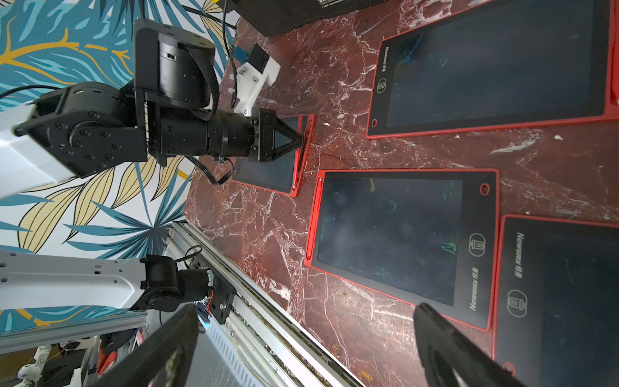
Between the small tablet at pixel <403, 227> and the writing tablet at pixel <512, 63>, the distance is 19.2 cm.
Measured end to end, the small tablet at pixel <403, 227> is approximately 22.1 cm.
